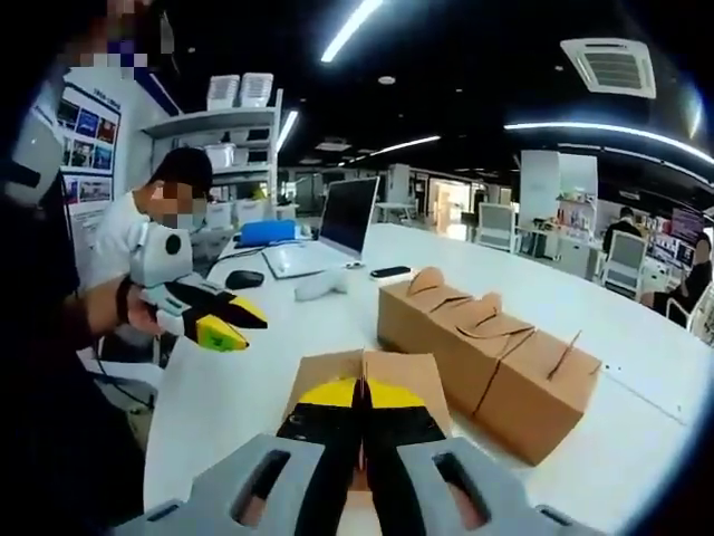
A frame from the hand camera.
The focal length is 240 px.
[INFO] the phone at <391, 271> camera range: 60.9 centimeters
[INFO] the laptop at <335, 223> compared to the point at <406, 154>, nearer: the laptop at <335, 223>
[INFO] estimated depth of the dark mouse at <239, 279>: 50.5 centimeters
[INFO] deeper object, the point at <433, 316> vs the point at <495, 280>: the point at <495, 280>
